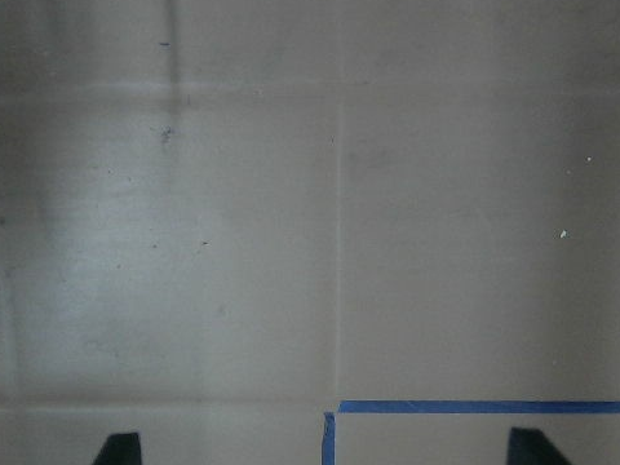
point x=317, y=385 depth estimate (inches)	18.1
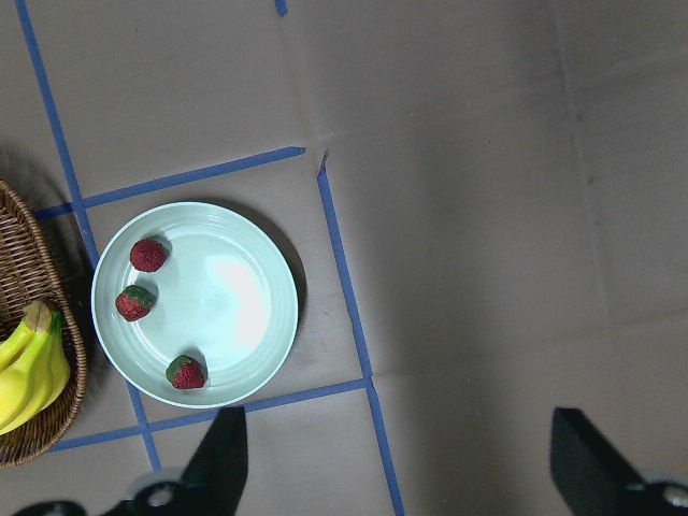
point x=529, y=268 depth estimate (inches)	18.9
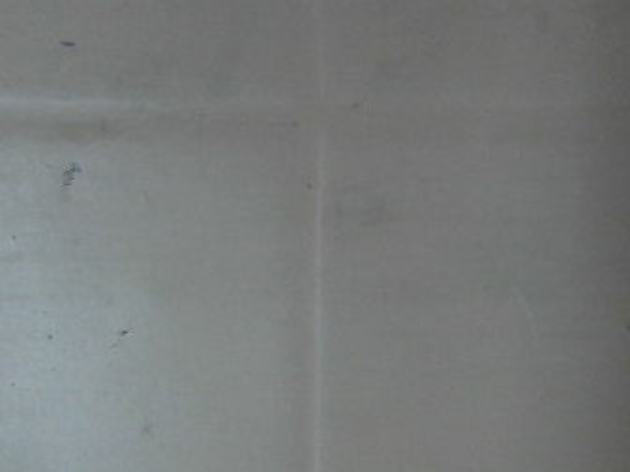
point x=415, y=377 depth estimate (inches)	17.4
